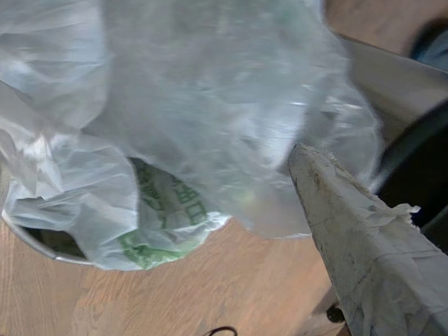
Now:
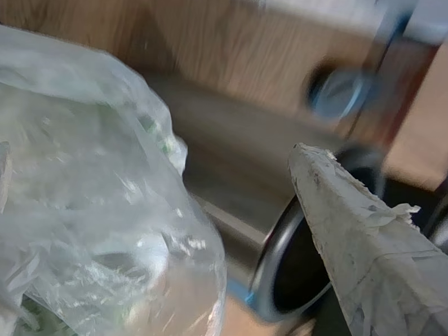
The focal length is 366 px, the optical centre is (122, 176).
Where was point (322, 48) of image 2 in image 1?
[440, 2]
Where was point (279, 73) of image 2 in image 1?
[383, 26]
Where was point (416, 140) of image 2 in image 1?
out of view
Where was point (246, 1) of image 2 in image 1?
out of view
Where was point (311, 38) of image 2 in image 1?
out of view
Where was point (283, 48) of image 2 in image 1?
out of view
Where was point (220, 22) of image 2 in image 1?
out of view
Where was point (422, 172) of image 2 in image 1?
out of view
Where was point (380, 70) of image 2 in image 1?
out of view
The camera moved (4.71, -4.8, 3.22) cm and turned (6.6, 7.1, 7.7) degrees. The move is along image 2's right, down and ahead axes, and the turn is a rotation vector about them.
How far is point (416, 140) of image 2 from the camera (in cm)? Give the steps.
Match in image 1: out of view, so can't triangulate
Depth ≈ 80.1 cm
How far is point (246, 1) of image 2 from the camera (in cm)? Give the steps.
Match in image 1: out of view, so can't triangulate
Depth ≈ 60.0 cm
